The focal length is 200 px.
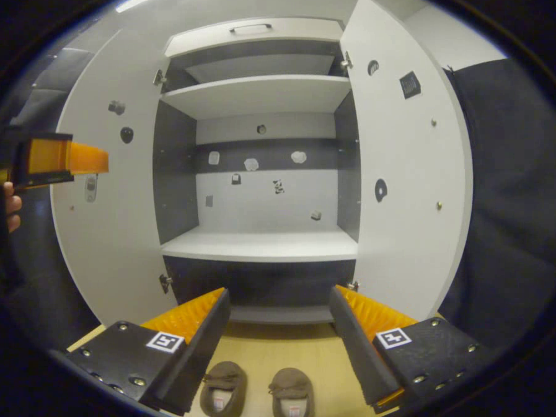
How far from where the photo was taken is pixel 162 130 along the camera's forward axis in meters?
0.42

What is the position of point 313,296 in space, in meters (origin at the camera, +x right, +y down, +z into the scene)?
(0.103, 0.287, 0.516)

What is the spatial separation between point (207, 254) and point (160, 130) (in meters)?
0.37

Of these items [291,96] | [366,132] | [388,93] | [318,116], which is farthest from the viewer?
[318,116]

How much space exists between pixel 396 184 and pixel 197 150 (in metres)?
0.65

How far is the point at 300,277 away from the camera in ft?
2.10

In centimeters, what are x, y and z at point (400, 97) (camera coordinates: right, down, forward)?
(16.8, -17.2, 19.4)

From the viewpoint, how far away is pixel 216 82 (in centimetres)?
36.7

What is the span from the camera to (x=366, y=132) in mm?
332

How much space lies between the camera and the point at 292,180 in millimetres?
656

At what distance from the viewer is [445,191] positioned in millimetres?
149

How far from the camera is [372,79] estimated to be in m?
0.25

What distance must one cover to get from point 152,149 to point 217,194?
32.0 centimetres

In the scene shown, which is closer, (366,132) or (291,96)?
(366,132)

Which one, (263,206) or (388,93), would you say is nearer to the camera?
(388,93)

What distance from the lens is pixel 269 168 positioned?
654 millimetres

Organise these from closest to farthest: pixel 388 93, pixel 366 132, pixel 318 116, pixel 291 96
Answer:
pixel 388 93 → pixel 366 132 → pixel 291 96 → pixel 318 116

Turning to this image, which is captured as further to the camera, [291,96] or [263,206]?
[263,206]

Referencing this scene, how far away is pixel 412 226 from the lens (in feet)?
0.69

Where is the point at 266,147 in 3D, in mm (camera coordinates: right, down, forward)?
(-40, -236, 646)

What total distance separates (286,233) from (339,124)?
0.42 metres

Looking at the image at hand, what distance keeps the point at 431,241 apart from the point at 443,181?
0.08 meters

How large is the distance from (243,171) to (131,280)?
1.669ft
